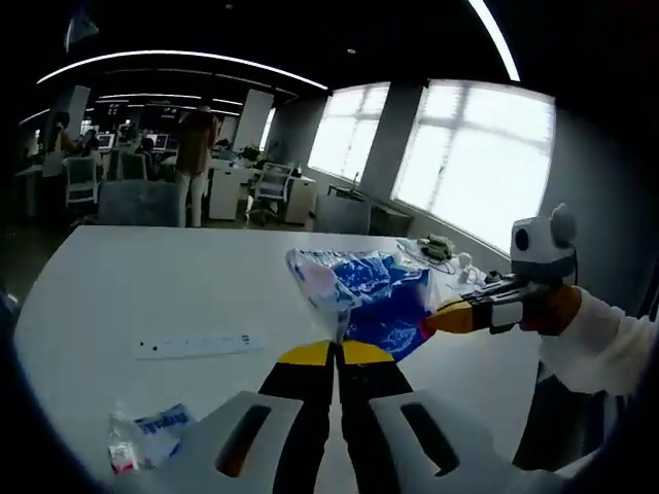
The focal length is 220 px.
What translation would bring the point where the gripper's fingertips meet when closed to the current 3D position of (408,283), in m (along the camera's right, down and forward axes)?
(0.066, -0.016, 0.057)

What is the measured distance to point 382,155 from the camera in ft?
9.061

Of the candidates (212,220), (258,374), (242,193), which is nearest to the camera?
(258,374)

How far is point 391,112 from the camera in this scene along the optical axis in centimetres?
259.5

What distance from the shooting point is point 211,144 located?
1951mm

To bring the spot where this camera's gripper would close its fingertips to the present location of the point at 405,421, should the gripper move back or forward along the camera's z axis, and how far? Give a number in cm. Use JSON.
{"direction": "back", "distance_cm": 7.7}

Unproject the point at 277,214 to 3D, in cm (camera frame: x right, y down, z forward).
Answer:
(-93.7, -48.1, 337.1)

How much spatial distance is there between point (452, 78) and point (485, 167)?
124.2 cm

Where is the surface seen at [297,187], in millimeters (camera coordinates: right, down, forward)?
(-587, -853, 3155)

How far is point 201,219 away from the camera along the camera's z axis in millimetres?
2563

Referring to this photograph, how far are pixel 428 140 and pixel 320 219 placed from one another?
1.842 meters

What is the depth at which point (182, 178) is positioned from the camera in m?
1.885

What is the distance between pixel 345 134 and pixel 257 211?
1.950 m

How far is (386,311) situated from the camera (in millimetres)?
170

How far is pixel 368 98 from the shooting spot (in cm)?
298.4

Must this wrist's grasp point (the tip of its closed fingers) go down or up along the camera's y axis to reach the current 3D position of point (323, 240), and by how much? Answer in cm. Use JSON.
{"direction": "up", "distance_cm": 7.1}

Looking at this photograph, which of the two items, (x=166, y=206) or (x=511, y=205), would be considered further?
(x=511, y=205)

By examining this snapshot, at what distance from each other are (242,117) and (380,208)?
4.415 metres

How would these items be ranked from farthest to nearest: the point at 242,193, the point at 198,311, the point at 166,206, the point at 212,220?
the point at 242,193
the point at 212,220
the point at 166,206
the point at 198,311

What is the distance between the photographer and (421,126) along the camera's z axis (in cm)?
229.7

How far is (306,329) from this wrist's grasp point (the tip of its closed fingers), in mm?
383

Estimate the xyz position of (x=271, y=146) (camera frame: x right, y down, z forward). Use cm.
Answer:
(-175.5, -265.2, 528.7)

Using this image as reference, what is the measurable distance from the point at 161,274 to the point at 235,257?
0.259 meters

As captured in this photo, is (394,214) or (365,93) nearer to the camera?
(394,214)

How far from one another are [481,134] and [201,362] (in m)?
2.678

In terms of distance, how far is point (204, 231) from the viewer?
0.747 metres

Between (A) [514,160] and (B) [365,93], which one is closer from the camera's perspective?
(A) [514,160]
